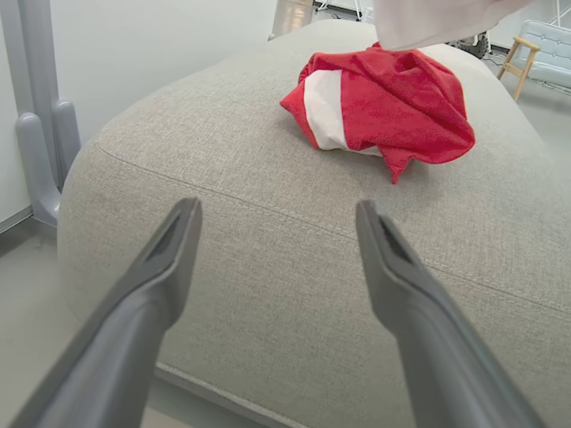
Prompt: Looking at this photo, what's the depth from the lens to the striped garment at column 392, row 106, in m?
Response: 0.32 meters or so.

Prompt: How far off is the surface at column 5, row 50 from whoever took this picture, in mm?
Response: 475 millimeters, roughly.

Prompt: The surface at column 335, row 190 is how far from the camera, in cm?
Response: Close to 33 centimeters.

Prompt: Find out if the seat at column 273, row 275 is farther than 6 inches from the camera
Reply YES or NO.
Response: YES

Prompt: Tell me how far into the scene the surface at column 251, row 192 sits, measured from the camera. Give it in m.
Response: 0.32 meters, roughly.

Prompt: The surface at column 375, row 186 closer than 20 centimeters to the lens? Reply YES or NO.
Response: NO

